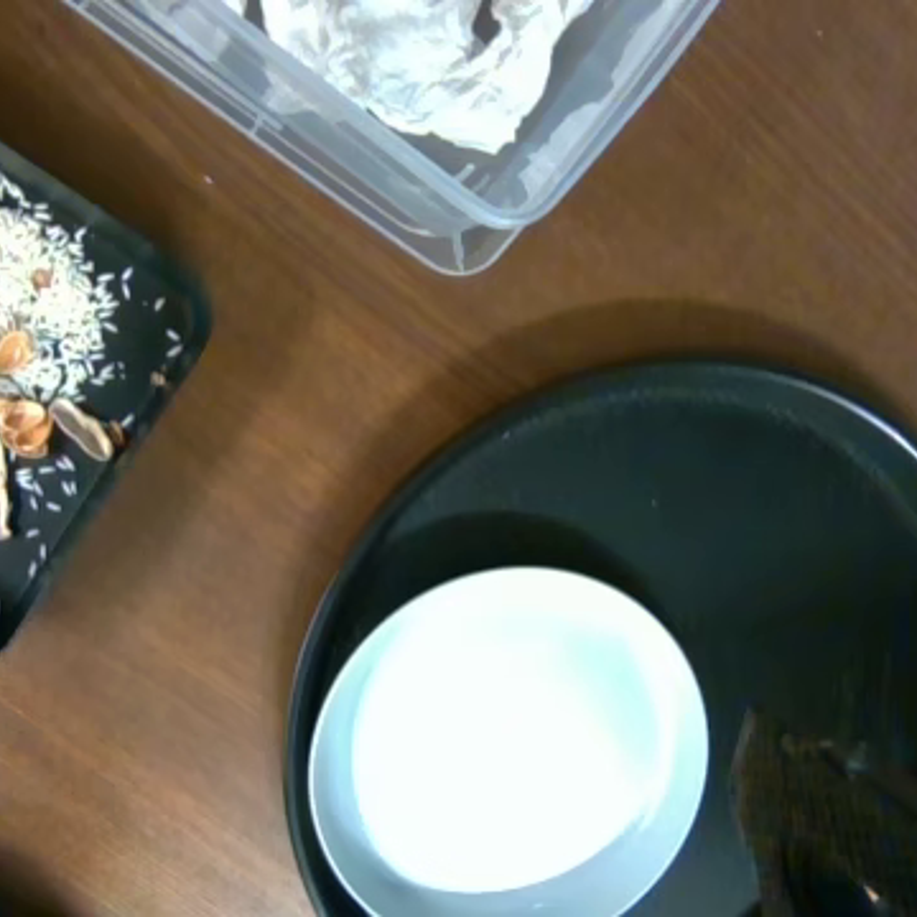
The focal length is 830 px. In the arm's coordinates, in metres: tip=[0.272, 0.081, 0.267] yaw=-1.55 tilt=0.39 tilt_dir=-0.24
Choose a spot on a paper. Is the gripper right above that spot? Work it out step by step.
Paper: pixel (449, 87)
Spot straight below the gripper: (274, 484)
Gap right in the image ≈ 0.072 m
Gap up in the image ≈ 0.169 m
Image right, in the arm's axes = (cos(yaw), sin(yaw)) = (cos(-1.55), sin(-1.55)) = (0.021, -1.000)
Image up, in the arm's axes = (-sin(yaw), cos(yaw)) = (1.000, 0.021)
Move = gap right * image right + gap up * image up = 0.072 * (0.021, -1.000) + 0.169 * (1.000, 0.021) = (0.171, -0.068) m
New position = tip + move = (0.272, 0.081) + (0.171, -0.068) = (0.443, 0.013) m
Distance to move = sqrt(0.171^2 + (-0.068)^2) = 0.184 m
Lined up (within 0.02 m)? 0.184 >= 0.02, so no
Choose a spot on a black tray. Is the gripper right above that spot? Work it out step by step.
Black tray: pixel (699, 482)
Spot straight below the gripper: (274, 484)
Gap right in the image ≈ 0.200 m
Gap up in the image ≈ 0.001 m
Image right, in the arm's axes = (cos(yaw), sin(yaw)) = (cos(-1.55), sin(-1.55)) = (0.021, -1.000)
Image up, in the arm's axes = (-sin(yaw), cos(yaw)) = (1.000, 0.021)
Move = gap right * image right + gap up * image up = 0.200 * (0.021, -1.000) + 0.001 * (1.000, 0.021) = (0.005, -0.200) m
New position = tip + move = (0.272, 0.081) + (0.005, -0.200) = (0.277, -0.119) m
Distance to move = sqrt(0.005^2 + (-0.200)^2) = 0.200 m
Lined up (within 0.02 m)? 0.200 >= 0.02, so no
